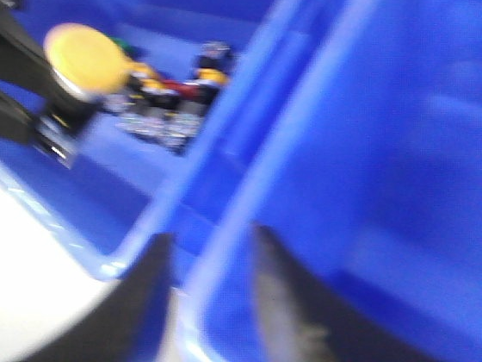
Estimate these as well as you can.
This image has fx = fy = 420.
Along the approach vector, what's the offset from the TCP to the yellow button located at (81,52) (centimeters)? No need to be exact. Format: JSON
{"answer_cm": 12}
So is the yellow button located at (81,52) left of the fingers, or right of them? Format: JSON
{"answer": "left"}
